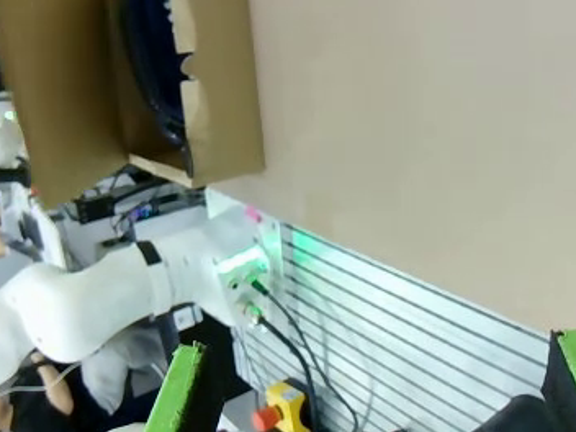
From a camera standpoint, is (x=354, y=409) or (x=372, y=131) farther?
(x=354, y=409)

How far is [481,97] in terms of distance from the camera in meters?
0.37

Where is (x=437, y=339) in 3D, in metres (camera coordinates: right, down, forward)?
(0.178, 0.150, 0.690)

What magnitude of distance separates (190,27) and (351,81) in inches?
7.28

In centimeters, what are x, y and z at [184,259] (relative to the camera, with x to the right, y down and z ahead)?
(-16.2, 6.7, 91.3)

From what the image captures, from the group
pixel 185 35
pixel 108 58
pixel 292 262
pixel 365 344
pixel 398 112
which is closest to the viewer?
pixel 398 112

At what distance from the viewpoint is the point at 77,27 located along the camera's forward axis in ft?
2.17

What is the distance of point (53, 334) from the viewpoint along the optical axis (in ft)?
2.53

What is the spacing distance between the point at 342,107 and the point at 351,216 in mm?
99

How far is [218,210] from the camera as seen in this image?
1.06 m

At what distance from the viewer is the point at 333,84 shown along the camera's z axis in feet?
1.64

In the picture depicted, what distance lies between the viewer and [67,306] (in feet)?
2.53

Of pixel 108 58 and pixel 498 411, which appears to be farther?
pixel 108 58

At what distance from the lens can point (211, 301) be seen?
95.3 cm

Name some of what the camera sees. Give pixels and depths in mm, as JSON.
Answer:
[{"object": "bare tabletop", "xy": [557, 43], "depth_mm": 314}]

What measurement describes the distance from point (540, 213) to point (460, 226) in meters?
0.07

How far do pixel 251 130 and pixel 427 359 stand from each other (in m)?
0.35

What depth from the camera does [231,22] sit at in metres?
0.58
